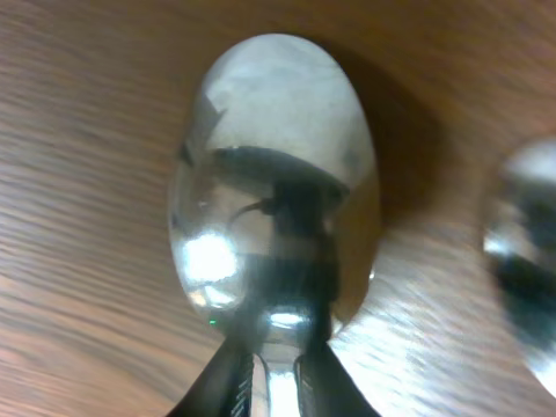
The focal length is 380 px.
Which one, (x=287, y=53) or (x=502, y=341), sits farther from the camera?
(x=502, y=341)

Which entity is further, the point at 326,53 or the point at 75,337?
the point at 75,337

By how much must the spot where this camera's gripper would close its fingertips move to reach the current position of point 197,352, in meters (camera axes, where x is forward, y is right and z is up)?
(0.008, -0.020, -0.005)

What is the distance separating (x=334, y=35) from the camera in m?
0.077

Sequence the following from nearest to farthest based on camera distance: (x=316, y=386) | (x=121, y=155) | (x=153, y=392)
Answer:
(x=316, y=386) → (x=121, y=155) → (x=153, y=392)

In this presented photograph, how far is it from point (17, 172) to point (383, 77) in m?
0.090

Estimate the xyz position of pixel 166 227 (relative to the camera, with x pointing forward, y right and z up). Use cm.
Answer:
(9.2, -2.8, -0.5)

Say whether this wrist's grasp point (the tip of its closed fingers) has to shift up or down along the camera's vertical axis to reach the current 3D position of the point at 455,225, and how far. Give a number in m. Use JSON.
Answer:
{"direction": "up", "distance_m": 0.031}

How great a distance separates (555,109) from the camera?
0.077m

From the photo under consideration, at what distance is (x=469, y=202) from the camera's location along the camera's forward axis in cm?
8.4

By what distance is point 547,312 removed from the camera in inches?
3.43

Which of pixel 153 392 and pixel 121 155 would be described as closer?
pixel 121 155

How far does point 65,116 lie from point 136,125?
1.7 centimetres

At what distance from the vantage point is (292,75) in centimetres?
7.3

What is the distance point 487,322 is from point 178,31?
9.9 centimetres

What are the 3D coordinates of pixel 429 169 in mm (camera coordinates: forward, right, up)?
(83, 33, 9)

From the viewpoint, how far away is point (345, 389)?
63mm

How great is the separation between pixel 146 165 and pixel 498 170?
0.079m

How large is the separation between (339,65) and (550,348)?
0.083 metres

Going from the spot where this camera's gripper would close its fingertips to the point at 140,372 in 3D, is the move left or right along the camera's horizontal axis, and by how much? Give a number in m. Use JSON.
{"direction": "left", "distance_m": 0.038}

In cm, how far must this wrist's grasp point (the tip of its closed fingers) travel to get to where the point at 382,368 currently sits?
3.0

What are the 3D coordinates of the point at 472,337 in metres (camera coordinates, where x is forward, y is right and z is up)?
(0.094, 0.048, -0.032)

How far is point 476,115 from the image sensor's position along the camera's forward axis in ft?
0.259

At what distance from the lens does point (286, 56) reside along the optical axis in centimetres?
7.3

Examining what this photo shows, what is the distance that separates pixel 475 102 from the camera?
3.08 inches

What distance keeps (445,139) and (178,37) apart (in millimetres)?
61

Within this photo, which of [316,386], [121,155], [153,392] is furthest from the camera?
[153,392]
